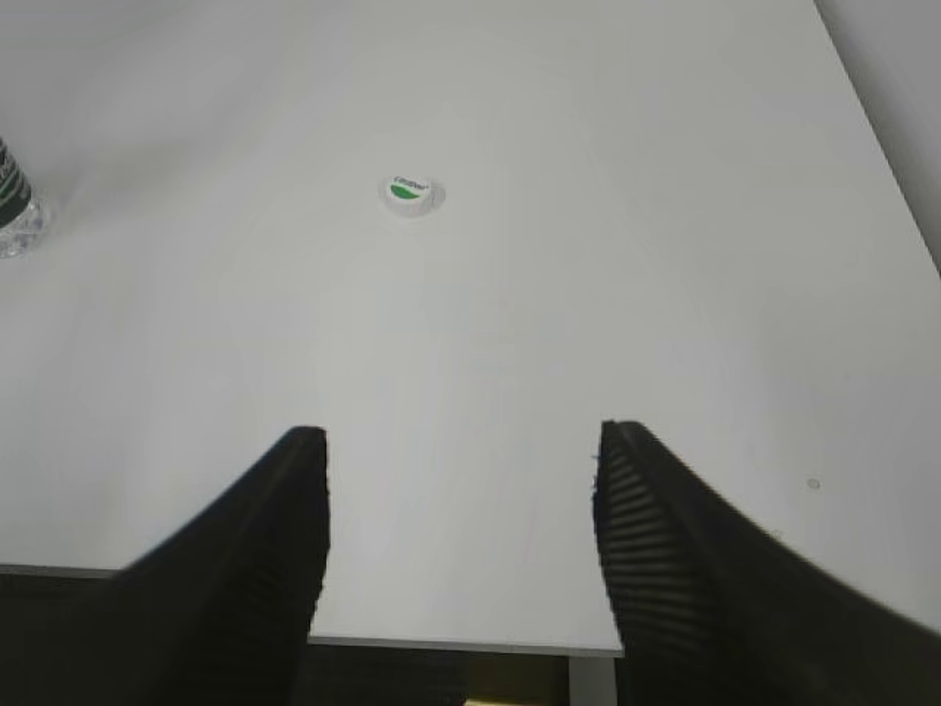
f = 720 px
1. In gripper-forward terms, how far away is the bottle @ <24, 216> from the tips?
About 331 mm.
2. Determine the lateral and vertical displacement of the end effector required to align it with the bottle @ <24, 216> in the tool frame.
Left by 259 mm, then down by 48 mm.
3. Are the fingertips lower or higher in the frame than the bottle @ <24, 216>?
Lower.
